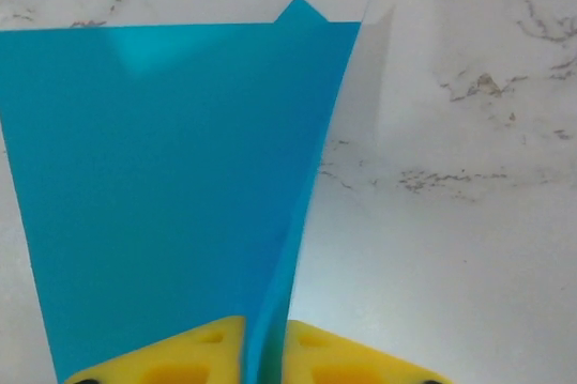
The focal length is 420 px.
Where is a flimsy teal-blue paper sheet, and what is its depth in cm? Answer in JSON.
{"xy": [165, 144], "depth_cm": 12.1}
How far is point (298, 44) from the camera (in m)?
0.12
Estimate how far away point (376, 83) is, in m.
0.12
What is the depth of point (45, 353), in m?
0.13
